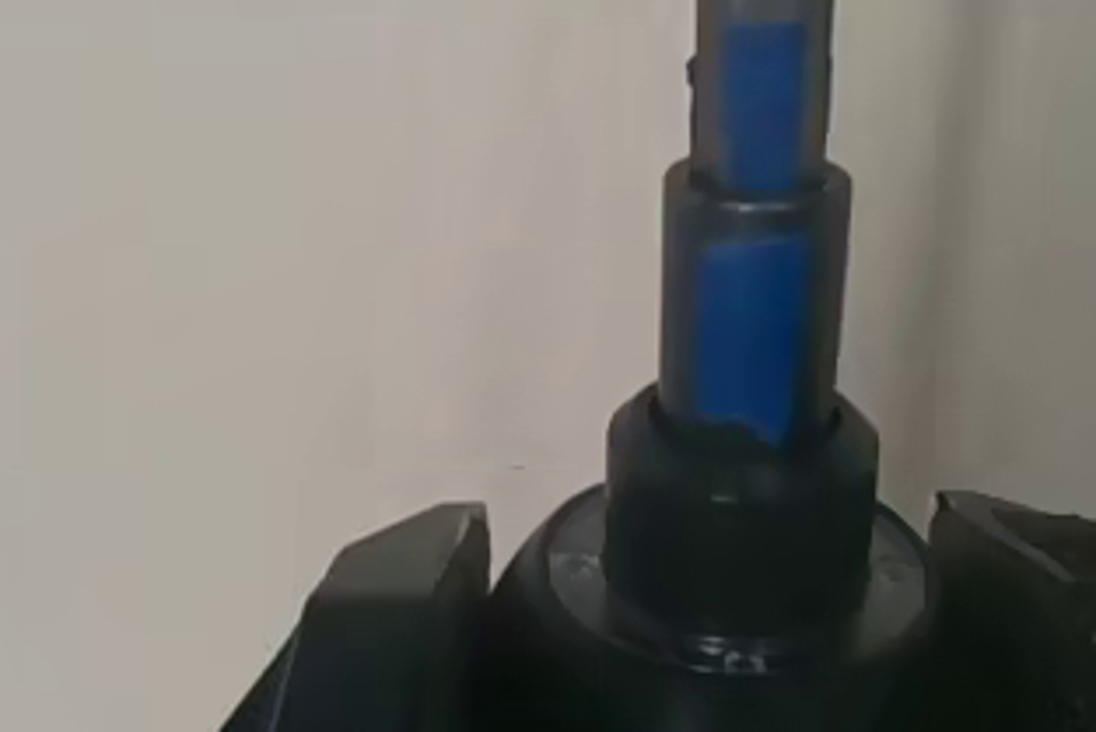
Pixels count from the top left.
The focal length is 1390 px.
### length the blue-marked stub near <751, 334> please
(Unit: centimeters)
1.0 cm.

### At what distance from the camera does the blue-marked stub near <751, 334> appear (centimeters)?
7.4 cm.

